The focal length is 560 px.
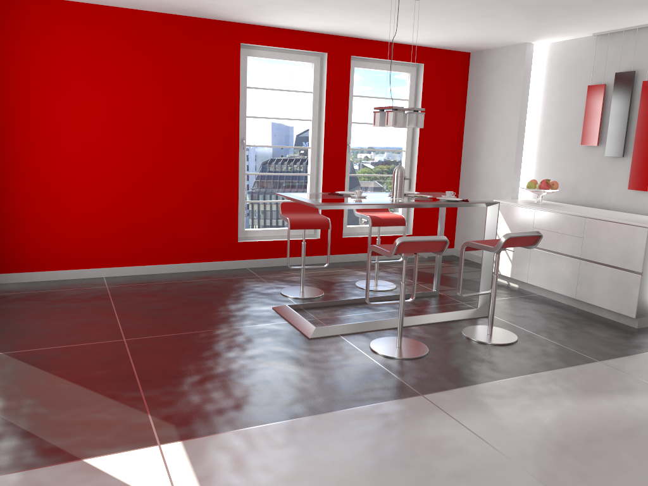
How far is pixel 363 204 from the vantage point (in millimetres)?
4128

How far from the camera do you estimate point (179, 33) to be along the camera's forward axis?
18.2 ft

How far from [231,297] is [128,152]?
5.93ft

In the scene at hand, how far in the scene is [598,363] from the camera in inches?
154

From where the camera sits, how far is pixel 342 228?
6.73m

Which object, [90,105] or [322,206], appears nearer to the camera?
[322,206]

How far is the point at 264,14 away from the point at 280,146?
148cm

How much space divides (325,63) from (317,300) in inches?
110

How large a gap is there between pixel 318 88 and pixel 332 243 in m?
1.80

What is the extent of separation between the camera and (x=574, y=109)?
5.94 metres

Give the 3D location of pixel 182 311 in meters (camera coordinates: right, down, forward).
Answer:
(-1.18, 0.57, 4.66)

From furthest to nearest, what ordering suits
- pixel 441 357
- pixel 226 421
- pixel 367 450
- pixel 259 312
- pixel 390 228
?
pixel 390 228 → pixel 259 312 → pixel 441 357 → pixel 226 421 → pixel 367 450

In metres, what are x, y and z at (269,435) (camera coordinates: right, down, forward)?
(-0.27, 0.96, 2.78)

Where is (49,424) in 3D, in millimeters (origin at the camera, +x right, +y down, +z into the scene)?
(-1371, 907, 2799)

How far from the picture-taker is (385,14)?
5.16 meters

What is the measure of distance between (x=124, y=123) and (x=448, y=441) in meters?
4.30

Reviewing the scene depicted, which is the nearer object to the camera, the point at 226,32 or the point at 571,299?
the point at 571,299

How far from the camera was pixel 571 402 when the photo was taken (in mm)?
3287

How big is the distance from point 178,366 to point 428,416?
158cm

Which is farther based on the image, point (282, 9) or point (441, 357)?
point (282, 9)

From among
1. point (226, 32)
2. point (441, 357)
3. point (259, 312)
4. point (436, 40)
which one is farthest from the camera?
point (436, 40)

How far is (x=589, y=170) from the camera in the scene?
5801 millimetres

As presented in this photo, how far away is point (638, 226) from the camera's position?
15.1 ft
